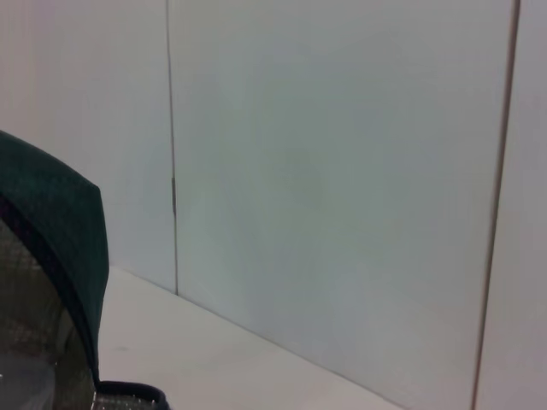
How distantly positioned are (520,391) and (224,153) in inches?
12.69

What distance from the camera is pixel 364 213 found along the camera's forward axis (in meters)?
0.402

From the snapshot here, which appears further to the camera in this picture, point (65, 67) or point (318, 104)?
point (65, 67)

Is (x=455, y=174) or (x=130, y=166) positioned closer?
(x=455, y=174)

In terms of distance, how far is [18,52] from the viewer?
0.799 m

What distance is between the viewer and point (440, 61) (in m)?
0.340

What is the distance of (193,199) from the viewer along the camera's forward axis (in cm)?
56.3

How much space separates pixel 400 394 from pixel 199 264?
264 millimetres

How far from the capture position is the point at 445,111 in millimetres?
343

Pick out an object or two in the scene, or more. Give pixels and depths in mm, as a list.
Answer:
- pale wall (341, 172): 411 mm

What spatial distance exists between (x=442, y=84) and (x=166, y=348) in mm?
347

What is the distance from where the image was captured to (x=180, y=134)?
0.554 m

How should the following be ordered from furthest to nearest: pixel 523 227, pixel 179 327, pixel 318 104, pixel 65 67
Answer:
pixel 65 67 → pixel 179 327 → pixel 318 104 → pixel 523 227

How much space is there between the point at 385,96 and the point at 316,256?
0.150 metres

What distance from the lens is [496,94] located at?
0.320m

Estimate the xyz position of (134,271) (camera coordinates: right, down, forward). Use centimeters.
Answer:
(-19.3, 8.6, 69.2)

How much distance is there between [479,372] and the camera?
1.167 feet

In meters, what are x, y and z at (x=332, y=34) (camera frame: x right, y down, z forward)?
(0.040, -0.130, 0.393)
